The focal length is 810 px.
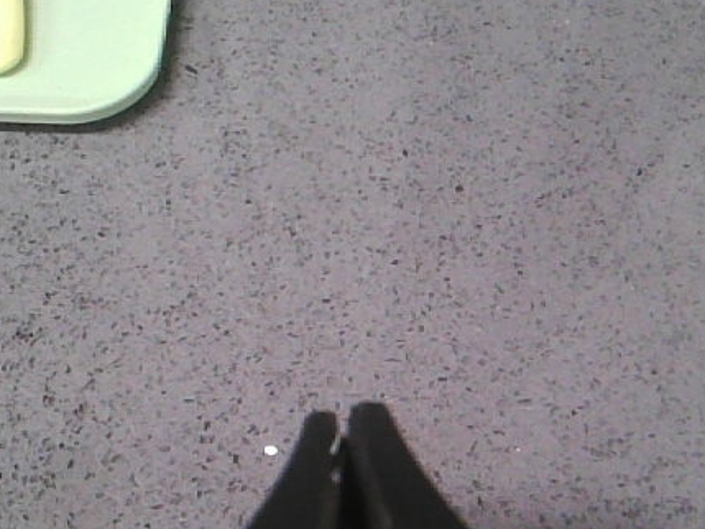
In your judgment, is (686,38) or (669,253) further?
(686,38)

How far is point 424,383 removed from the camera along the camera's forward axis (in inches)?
10.63

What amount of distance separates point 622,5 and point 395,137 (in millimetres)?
133

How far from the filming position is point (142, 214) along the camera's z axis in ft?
0.981

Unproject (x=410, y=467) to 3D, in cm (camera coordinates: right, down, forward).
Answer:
(0.7, 2.3, 9.3)

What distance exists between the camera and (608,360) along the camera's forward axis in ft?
0.912

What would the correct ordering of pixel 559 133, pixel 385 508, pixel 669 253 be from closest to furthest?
pixel 385 508 → pixel 669 253 → pixel 559 133

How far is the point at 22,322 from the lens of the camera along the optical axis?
27.4 centimetres

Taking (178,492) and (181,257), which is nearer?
(178,492)

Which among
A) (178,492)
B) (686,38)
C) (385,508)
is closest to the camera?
(385,508)

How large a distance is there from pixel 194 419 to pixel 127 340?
0.037 m

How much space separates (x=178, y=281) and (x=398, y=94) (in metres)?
0.123

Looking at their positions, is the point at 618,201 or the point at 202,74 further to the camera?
the point at 202,74

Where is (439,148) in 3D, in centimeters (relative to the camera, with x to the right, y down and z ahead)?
(3.5, -4.6, 32.2)

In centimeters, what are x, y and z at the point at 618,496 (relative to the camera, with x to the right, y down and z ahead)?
(8.2, 7.2, 25.4)

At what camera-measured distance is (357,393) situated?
267mm

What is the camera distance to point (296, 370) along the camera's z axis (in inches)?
10.63

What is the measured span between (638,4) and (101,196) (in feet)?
0.829

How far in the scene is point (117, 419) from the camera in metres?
0.259

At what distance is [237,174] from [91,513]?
13.2 centimetres

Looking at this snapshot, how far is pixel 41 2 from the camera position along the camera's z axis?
1.154 ft

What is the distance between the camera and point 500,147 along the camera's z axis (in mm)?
324

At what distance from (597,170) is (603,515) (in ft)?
0.441
